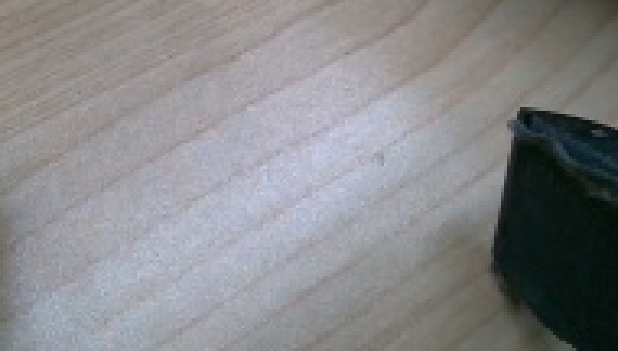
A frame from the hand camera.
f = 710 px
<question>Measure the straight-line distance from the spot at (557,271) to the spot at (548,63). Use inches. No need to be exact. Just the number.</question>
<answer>2</answer>
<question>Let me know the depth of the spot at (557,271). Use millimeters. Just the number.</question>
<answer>88</answer>
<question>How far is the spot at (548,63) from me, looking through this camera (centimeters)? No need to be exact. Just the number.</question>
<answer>13</answer>
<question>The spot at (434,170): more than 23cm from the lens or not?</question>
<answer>No</answer>
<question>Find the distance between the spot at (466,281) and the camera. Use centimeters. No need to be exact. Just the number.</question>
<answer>11</answer>
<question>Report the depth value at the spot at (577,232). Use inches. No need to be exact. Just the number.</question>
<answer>3</answer>
